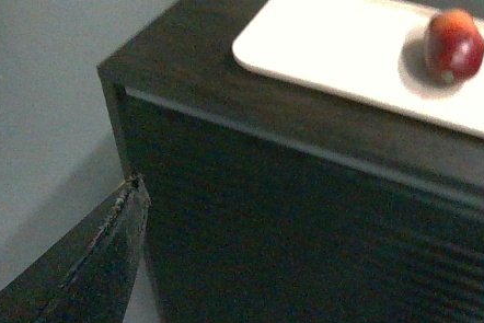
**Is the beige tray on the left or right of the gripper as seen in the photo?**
right

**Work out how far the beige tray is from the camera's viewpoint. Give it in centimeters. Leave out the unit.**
51.3

